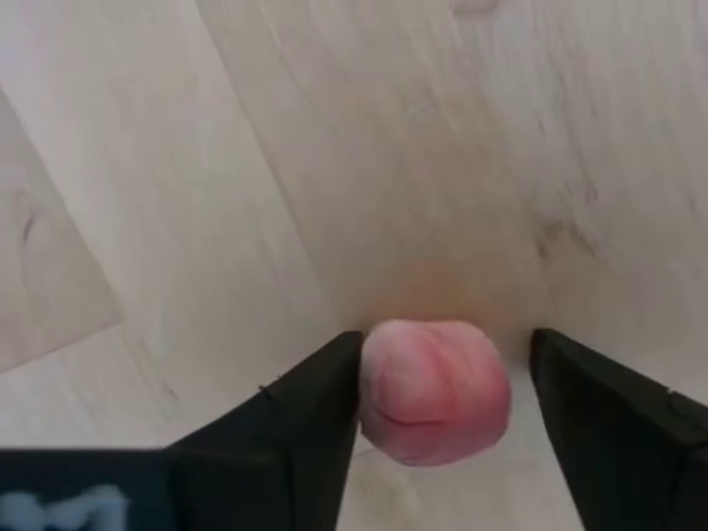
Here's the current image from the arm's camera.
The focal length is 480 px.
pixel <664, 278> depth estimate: 9 cm
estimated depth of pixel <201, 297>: 10 cm
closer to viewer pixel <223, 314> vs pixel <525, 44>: pixel <525, 44>
